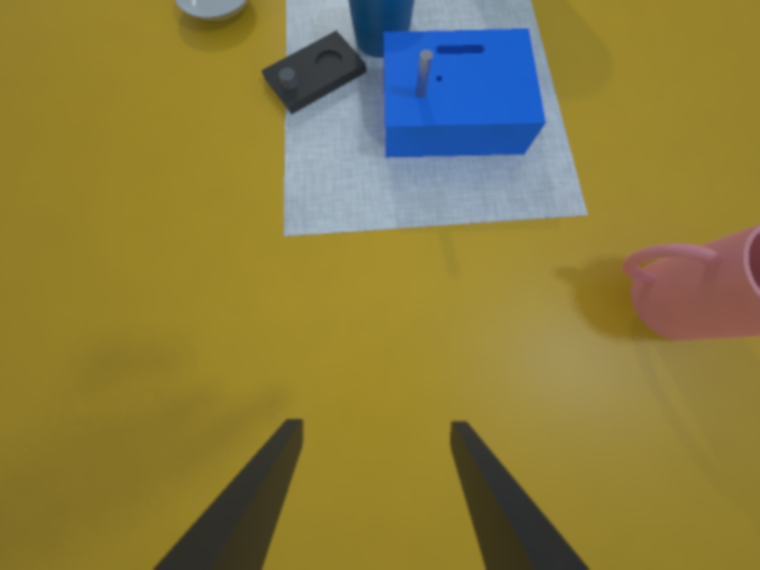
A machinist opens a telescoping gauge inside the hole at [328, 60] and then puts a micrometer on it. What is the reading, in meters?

about 0.03 meters

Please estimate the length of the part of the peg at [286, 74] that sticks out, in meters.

about 0.01 meters

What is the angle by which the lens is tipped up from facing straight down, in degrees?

about 14 degrees

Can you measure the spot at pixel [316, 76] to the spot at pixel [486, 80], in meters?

about 0.18 meters

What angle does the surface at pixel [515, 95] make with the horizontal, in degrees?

about 0 degrees

